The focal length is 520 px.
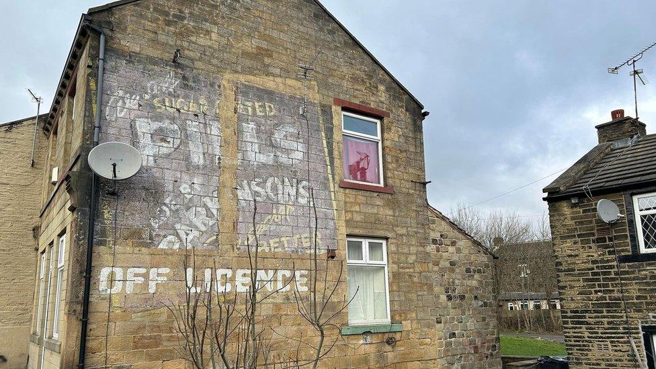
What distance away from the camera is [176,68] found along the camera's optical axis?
30.1 feet

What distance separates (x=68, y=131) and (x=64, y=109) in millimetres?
672

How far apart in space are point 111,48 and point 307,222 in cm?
458

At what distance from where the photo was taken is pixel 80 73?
29.1ft

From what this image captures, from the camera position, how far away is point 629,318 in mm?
11398

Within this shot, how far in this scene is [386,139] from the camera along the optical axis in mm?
11664

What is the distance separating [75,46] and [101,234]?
3439mm

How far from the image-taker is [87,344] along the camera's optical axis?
7.43 metres

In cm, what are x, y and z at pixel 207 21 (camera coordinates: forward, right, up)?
(972, -227, 307)

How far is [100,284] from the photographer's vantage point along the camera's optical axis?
768cm

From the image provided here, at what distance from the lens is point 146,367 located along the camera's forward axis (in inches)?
309

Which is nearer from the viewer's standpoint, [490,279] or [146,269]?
[146,269]

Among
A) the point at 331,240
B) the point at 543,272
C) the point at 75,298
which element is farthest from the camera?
the point at 543,272

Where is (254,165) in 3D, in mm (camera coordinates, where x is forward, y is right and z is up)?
(9578, -1364, 349)

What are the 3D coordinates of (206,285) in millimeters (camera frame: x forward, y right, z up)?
(8062, -1903, -1572)

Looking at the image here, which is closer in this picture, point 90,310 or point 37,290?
point 90,310

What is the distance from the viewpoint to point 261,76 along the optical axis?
10.1 meters

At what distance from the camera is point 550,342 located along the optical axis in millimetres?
27188

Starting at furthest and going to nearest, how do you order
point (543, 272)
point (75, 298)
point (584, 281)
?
point (543, 272)
point (584, 281)
point (75, 298)

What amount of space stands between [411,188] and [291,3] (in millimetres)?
4828

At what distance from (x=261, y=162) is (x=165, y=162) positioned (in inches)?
70.3

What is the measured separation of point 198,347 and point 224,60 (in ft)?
16.9
